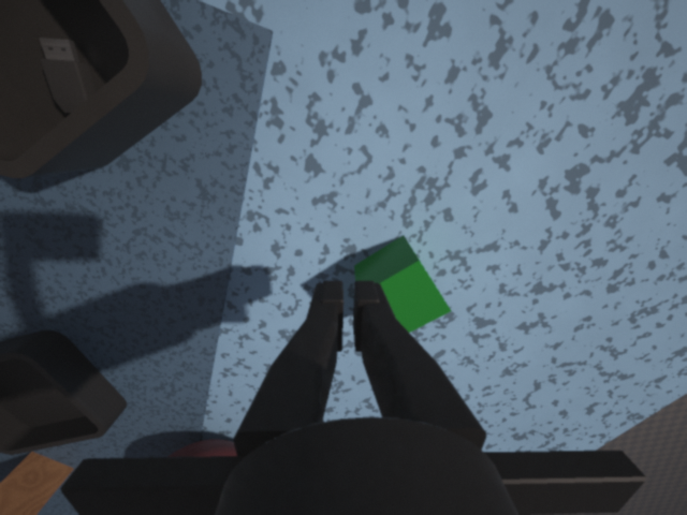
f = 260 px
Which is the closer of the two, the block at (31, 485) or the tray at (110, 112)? The tray is the nearer one.
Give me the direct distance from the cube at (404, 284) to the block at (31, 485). Looks like 43.4 centimetres.
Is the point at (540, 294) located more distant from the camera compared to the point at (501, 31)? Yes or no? Yes
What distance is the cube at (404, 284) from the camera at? Its depth is about 15.1 centimetres.
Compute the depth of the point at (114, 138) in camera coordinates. Roughly 13.6 centimetres from the viewpoint.
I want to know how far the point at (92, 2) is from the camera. Its depth is about 12.7 centimetres.
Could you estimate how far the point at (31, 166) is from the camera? I'd say 12.1 centimetres.
